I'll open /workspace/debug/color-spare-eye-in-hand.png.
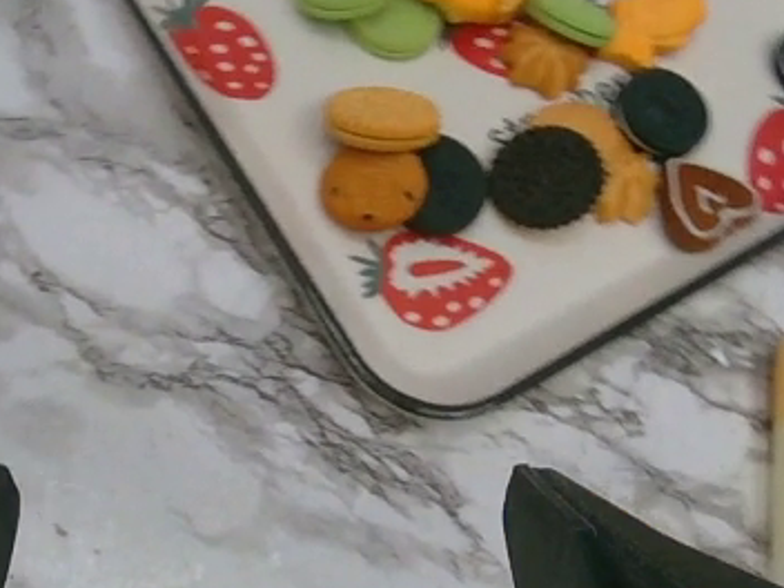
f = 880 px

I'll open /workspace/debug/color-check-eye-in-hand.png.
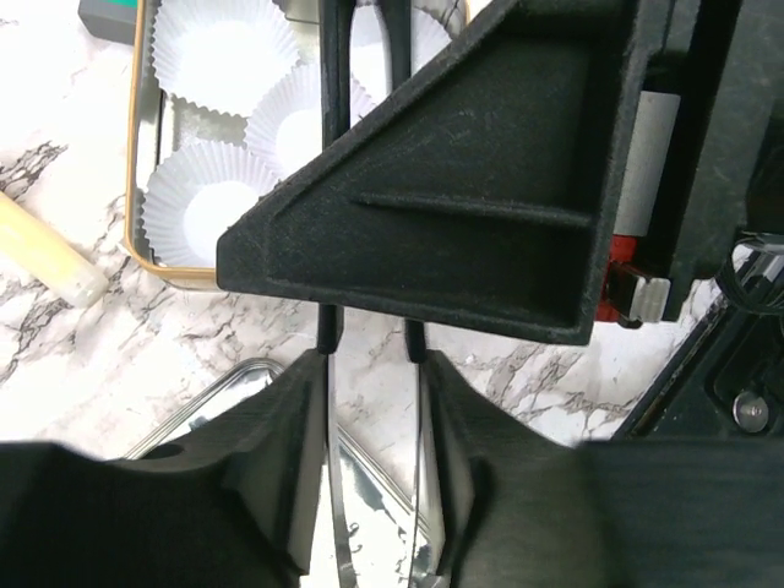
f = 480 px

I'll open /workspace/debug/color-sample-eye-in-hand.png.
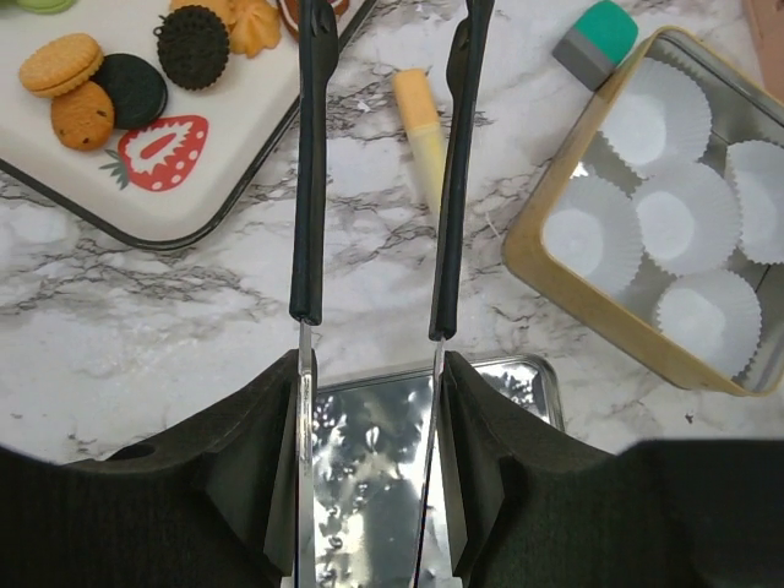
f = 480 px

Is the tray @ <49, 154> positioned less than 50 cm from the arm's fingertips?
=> Yep
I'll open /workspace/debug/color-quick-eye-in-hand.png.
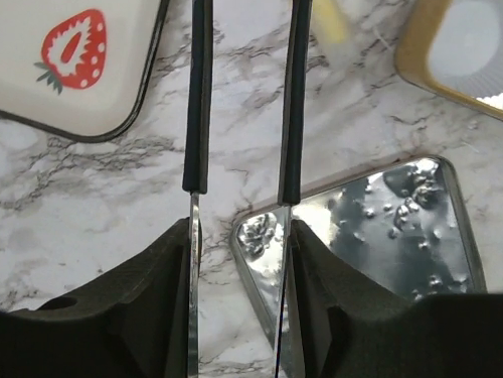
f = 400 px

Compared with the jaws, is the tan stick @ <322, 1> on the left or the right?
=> right
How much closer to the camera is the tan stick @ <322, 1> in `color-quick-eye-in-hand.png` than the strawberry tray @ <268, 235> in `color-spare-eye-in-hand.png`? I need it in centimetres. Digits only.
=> 7.9
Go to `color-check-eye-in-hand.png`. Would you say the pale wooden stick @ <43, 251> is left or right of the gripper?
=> left
